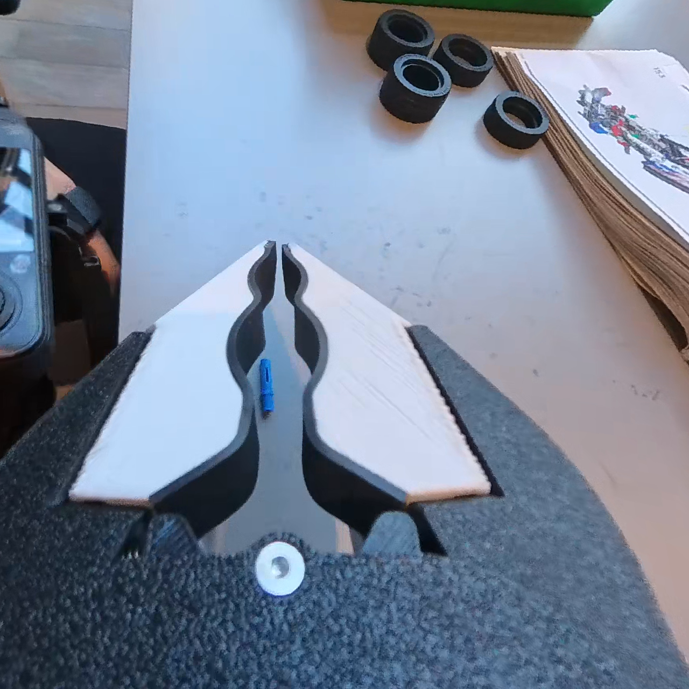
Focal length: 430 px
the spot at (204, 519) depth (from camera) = 7 cm
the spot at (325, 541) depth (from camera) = 19 cm
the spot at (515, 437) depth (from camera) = 8 cm
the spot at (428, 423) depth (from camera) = 8 cm
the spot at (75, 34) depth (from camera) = 102 cm
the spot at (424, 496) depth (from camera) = 7 cm
